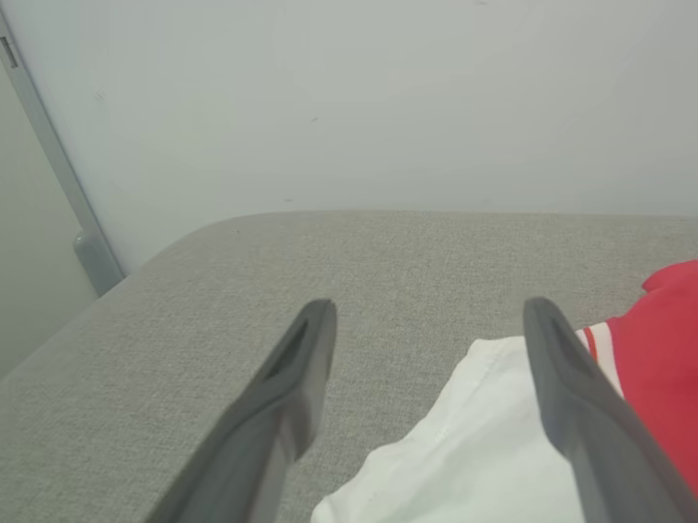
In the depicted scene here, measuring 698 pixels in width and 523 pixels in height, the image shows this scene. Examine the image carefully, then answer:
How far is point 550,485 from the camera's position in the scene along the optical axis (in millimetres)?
181

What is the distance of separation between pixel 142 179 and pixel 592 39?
2.106 feet

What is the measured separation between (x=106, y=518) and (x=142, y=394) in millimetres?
77

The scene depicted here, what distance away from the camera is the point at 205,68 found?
0.634m

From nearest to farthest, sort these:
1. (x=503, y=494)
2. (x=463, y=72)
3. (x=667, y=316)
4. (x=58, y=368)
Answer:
(x=503, y=494), (x=667, y=316), (x=58, y=368), (x=463, y=72)

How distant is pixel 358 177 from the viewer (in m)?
0.641

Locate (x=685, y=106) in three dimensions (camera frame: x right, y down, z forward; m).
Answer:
(0.357, -0.170, 0.451)

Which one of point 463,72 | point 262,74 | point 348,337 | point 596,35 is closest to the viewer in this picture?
point 348,337

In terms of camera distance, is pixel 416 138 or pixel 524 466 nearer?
pixel 524 466

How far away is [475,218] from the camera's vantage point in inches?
16.29

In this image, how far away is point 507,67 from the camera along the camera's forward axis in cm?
50.2

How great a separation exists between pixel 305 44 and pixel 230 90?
122mm

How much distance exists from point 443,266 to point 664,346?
0.546ft

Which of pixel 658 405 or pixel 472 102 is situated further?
pixel 472 102

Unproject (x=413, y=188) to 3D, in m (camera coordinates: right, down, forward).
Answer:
(0.083, -0.096, 0.621)

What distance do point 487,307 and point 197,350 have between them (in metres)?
0.181

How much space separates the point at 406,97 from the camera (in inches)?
22.08

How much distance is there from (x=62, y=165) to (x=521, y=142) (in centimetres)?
66.1

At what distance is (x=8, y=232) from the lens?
0.717m

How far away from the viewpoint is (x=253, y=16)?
1.895ft

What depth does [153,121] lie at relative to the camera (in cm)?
70.5

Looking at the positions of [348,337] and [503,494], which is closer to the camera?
[503,494]

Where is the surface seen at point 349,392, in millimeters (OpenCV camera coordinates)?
(0, 68, 251)
